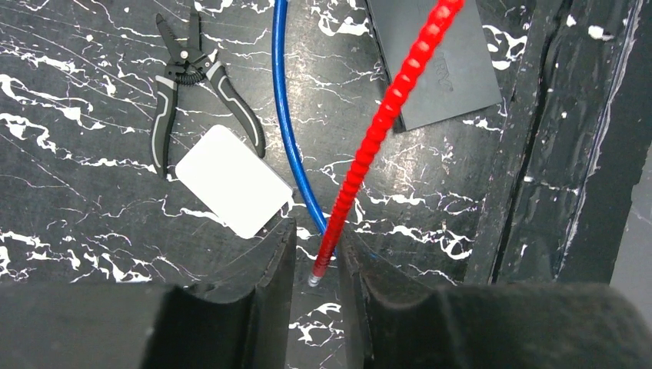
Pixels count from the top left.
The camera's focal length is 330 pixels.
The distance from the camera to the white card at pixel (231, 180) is 33 centimeters.
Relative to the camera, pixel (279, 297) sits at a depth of 10 centimeters.
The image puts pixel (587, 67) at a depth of 35 centimeters.
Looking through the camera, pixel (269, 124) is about 35 centimeters away.
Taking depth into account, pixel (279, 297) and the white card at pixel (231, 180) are 24 centimeters apart.
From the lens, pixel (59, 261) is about 36 centimeters away.
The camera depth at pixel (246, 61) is 34 centimeters.
